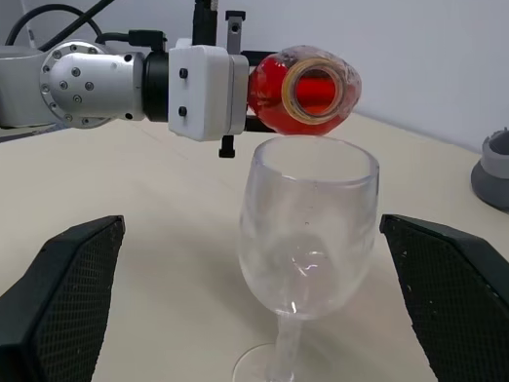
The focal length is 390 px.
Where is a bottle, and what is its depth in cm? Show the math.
Pixel: (302, 91)
Edge pixels: (249, 88), (360, 92)
Apparent size = sqrt((360 - 249)**2 + (92 - 88)**2) = 111 px
Physical size ~ 6.3 cm
Distance = focal length * physical size / apparent size = 390 * 6.3 / 111 = 22.1 cm
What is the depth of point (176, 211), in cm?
45.9
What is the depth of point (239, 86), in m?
0.213
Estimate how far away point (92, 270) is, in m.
0.079
